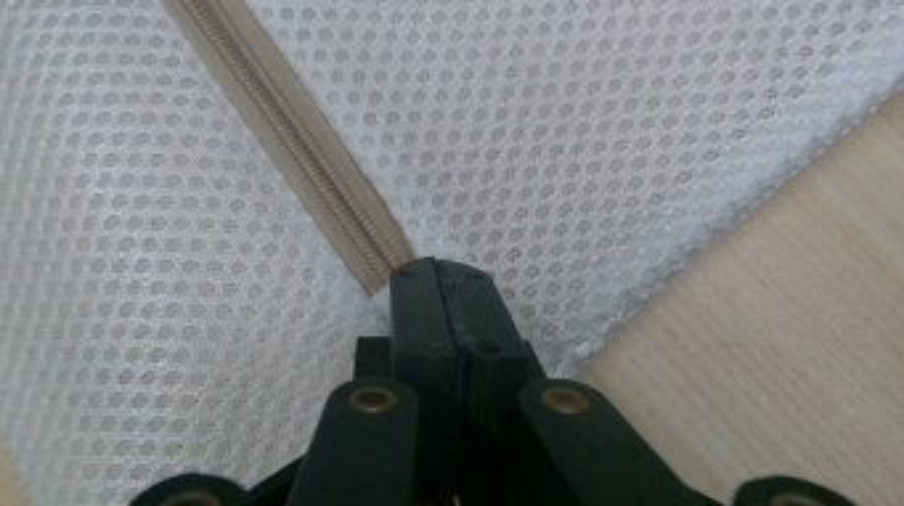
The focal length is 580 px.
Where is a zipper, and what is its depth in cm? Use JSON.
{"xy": [277, 88], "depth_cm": 12.1}
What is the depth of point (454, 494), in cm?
7.4
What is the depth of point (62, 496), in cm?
11.4
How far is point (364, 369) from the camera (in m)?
0.076
